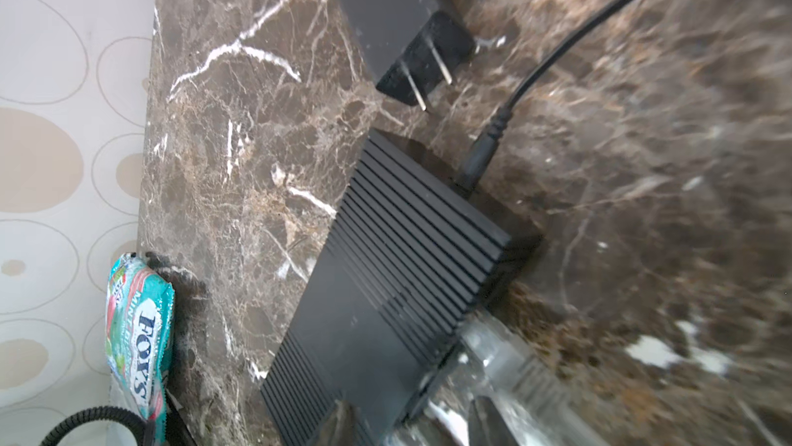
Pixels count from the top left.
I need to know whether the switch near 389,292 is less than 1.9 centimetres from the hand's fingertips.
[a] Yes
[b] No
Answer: b
